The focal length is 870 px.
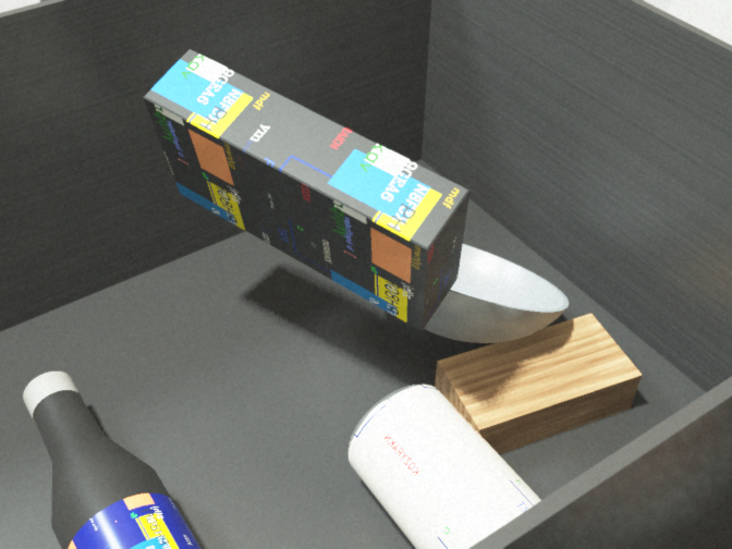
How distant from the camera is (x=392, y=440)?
461 millimetres

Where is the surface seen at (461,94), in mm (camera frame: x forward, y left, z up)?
(661, -73, 137)

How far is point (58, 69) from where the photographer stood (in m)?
0.51

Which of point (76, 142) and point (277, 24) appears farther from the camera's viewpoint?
point (277, 24)

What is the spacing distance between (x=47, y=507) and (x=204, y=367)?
13.1cm

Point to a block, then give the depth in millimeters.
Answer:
[539,382], 525 millimeters

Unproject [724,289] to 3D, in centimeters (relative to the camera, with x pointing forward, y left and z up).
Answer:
(51.6, -21.2, -0.9)

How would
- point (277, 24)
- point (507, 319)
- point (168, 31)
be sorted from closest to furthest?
point (507, 319), point (168, 31), point (277, 24)

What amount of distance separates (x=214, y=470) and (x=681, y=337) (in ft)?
1.01

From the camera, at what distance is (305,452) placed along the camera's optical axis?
0.53 meters

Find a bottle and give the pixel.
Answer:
[99, 478]

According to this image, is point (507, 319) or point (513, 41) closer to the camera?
point (507, 319)

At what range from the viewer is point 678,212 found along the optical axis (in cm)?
52.4

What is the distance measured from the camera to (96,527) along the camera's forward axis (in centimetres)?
42.4

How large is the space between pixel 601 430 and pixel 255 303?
251mm

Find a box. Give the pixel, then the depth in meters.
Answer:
(312,187), 0.418 meters

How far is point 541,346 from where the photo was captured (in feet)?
1.79

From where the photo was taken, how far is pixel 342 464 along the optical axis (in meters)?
0.52

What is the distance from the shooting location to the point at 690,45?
0.47 m

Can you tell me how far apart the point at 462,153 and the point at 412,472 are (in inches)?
12.51
